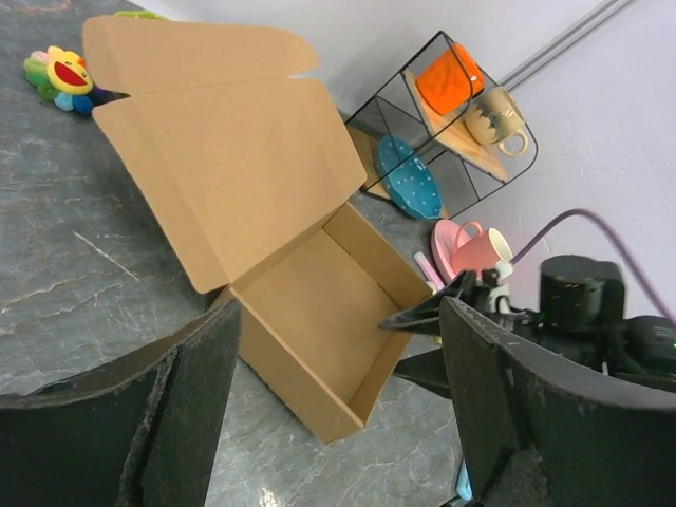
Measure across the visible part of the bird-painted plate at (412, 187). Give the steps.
Actual size ≈ 18.7 cm
Edge pixels: (380, 141), (434, 218)
Size in pixels = √((434 - 380)² + (218 - 141)²) = 94 px
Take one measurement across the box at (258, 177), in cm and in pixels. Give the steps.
Actual size ≈ 42.4 cm
Edge pixels: (166, 21), (382, 386)
Size in pixels = √((382 - 166)² + (386 - 21)²) = 424 px
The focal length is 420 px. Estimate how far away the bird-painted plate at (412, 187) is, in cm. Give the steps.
Distance = focal length × actual size / size in pixels = 420 × 18.7 / 94 = 83.6 cm
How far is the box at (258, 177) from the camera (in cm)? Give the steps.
Distance = focal length × actual size / size in pixels = 420 × 42.4 / 424 = 42.0 cm
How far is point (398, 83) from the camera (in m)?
0.752
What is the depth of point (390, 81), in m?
0.738
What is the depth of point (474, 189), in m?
0.924
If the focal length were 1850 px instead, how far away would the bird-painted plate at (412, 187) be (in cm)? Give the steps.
Distance = focal length × actual size / size in pixels = 1850 × 18.7 / 94 = 368.0 cm
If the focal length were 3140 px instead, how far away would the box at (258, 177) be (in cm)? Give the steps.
Distance = focal length × actual size / size in pixels = 3140 × 42.4 / 424 = 314.0 cm
